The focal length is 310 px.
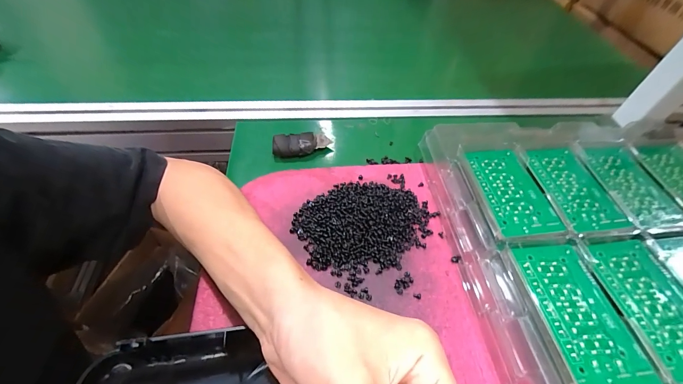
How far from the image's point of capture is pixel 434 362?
0.490 ft

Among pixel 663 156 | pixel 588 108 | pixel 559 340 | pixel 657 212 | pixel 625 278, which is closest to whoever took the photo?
pixel 559 340

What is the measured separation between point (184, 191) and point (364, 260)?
0.170m

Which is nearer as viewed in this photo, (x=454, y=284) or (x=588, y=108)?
(x=454, y=284)

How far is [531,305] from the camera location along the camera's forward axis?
0.775 ft

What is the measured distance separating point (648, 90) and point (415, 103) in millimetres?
304

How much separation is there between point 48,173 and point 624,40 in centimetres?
143.7

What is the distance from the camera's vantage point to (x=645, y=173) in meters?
0.337

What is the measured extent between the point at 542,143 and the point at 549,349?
0.765ft

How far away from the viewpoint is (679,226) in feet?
0.972

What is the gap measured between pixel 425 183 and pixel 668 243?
0.222m

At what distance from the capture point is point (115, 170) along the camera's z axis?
0.869 feet

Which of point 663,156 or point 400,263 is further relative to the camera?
point 663,156

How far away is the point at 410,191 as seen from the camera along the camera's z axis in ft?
1.137

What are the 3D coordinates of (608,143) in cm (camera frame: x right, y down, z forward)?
(30.8, -5.6, 35.8)

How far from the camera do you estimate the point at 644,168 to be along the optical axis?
1.123 feet

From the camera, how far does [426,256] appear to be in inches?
11.85

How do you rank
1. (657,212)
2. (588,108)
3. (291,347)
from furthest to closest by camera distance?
1. (588,108)
2. (657,212)
3. (291,347)

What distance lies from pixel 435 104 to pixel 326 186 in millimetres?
242

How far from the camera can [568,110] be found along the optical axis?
18.90 inches

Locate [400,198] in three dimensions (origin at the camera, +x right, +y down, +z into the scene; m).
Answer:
(0.063, 0.007, 0.334)

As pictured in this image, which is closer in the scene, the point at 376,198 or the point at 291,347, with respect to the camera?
the point at 291,347

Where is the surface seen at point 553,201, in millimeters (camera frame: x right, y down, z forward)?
(205, 9, 300)
